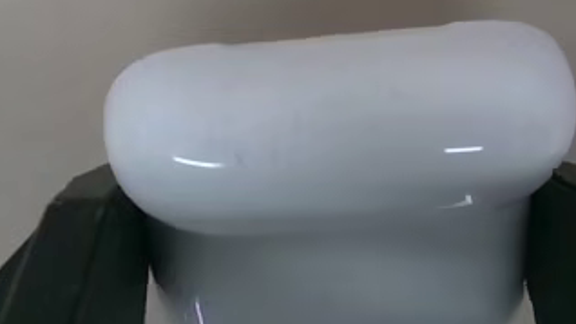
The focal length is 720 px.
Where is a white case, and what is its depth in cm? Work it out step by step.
Location: (339, 185)
Edge pixels: (154, 219), (541, 185)
Span in pixels = √((541 − 154)² + (219 − 185)²) = 388 px
Physical span ≈ 4.4 cm
Depth = focal length × physical span / span in pixels = 720 × 4.4 / 388 = 8.2 cm
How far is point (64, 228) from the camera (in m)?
0.07
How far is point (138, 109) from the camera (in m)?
0.08
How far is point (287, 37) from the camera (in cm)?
9.2
